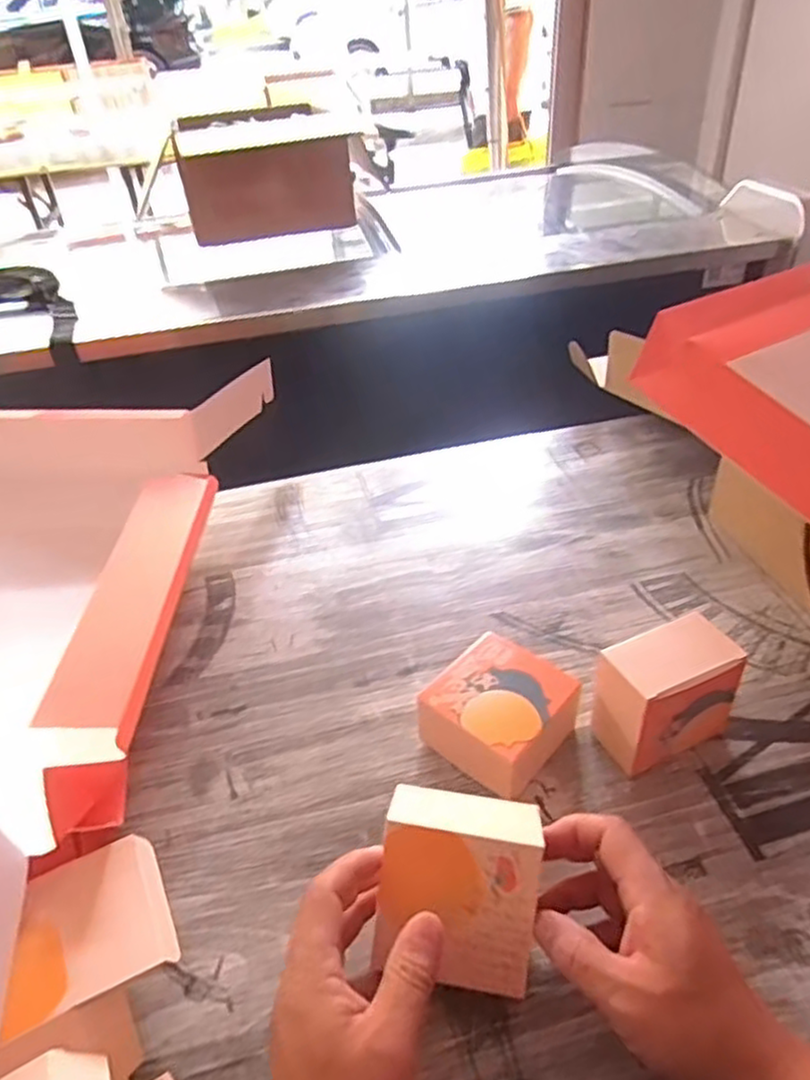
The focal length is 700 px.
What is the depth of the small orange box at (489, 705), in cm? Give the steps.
Opposite edges: (443, 669), (555, 753)
Actual size ≈ 10.3 cm
Apparent size = √((555 − 443)² + (753 − 669)²) = 140 px
Depth = focal length × actual size / apparent size = 700 × 10.3 / 140 = 51.5 cm
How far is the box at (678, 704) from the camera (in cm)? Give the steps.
Opposite edges: (592, 731), (746, 654)
Actual size ≈ 12.4 cm
Apparent size = √((746 − 592)² + (731 − 654)²) = 172 px
Depth = focal length × actual size / apparent size = 700 × 12.4 / 172 = 50.5 cm
